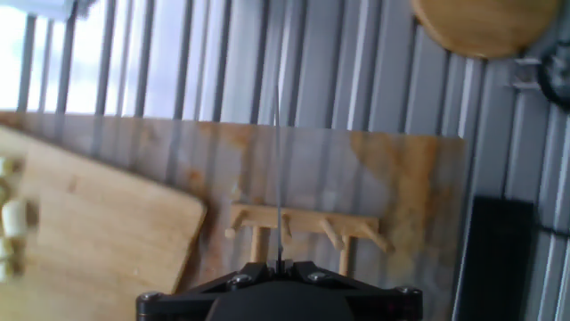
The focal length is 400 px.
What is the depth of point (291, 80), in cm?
43.0
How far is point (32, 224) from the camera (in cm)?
40.4
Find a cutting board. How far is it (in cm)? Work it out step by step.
Pixel: (116, 223)
Opposite edges: (29, 223), (201, 223)
Size in the image = 201 - 29 = 172 px
True size ~ 17.0 cm
Distance from the camera = focal length * true size / size in the image = 400 * 17.0 / 172 = 39.5 cm
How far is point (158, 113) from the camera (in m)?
0.424
